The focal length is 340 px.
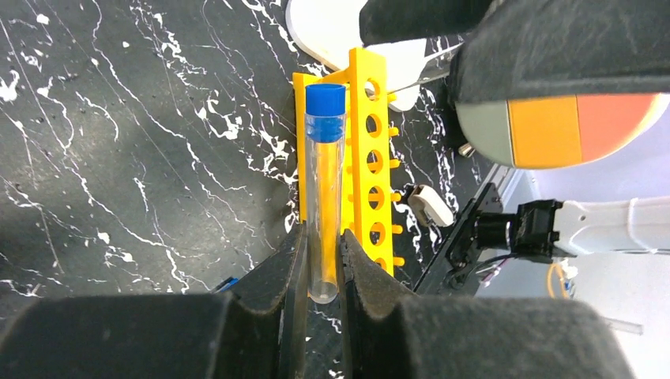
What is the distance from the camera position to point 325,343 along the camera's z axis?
14.73 inches

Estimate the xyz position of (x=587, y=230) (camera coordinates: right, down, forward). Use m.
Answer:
(0.330, 0.048, 0.431)

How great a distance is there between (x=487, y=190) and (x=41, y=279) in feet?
2.038

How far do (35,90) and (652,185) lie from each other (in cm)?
93.0

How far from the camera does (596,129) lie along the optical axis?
1.343 ft

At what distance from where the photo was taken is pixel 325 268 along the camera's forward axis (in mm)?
127

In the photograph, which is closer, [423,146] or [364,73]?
[364,73]

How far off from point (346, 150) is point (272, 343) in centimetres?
26.6

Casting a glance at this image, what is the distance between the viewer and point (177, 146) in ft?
0.922

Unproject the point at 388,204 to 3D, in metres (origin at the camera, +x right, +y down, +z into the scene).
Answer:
(0.054, 0.010, 0.310)

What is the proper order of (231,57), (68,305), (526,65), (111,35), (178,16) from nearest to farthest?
(68,305)
(526,65)
(111,35)
(178,16)
(231,57)

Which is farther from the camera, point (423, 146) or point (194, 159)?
point (423, 146)

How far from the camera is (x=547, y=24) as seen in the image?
65 millimetres

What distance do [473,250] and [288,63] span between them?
43.1 cm

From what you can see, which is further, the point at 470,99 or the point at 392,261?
the point at 392,261

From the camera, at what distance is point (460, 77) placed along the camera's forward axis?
7.2 cm

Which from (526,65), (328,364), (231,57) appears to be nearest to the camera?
(526,65)

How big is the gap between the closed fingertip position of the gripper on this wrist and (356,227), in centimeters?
14.4

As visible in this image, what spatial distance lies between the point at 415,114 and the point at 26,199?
44.1 cm

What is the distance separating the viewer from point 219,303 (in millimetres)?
38

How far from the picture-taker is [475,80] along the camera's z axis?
0.070 meters

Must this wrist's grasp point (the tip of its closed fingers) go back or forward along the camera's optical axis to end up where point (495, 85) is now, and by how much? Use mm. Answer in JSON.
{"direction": "back", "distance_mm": 79}

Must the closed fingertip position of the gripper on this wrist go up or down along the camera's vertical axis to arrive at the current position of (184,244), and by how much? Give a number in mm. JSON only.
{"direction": "down", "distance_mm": 25}

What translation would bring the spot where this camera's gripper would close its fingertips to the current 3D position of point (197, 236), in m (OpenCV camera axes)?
(-0.109, 0.019, 0.140)

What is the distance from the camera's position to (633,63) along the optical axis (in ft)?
0.238

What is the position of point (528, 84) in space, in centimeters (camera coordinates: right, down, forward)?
(4.2, -2.3, 7.0)

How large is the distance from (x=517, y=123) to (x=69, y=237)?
1.685 feet
